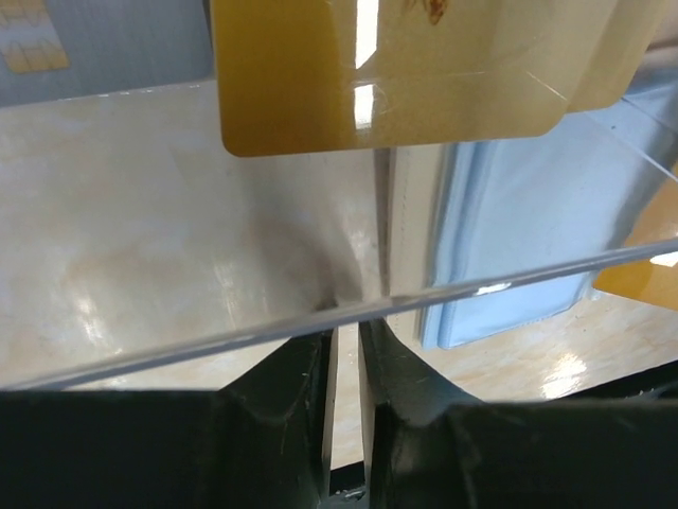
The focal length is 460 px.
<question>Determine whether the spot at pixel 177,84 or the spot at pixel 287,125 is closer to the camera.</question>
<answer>The spot at pixel 287,125.</answer>
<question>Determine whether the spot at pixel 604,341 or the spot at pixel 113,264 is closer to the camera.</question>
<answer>The spot at pixel 113,264.</answer>
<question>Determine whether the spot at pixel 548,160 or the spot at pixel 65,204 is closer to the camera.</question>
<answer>The spot at pixel 65,204.</answer>
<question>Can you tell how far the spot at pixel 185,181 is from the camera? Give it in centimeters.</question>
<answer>~10.3 cm.</answer>
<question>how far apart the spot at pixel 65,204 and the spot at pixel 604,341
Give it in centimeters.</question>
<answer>~25.5 cm.</answer>
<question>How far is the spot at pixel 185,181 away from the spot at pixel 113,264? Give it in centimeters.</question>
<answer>~3.0 cm.</answer>
